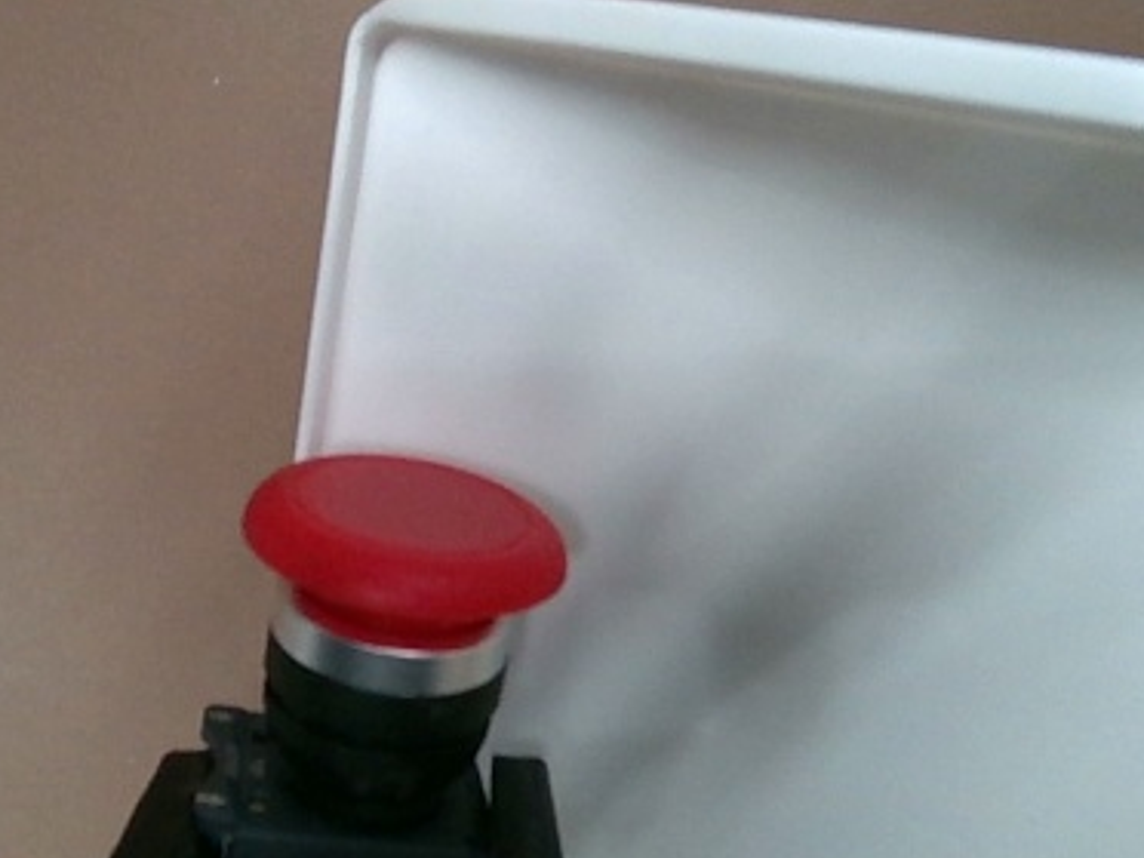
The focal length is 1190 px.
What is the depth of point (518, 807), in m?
0.141
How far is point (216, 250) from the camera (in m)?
0.307
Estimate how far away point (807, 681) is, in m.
0.190
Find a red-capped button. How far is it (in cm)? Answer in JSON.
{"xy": [401, 552], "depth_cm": 13.9}
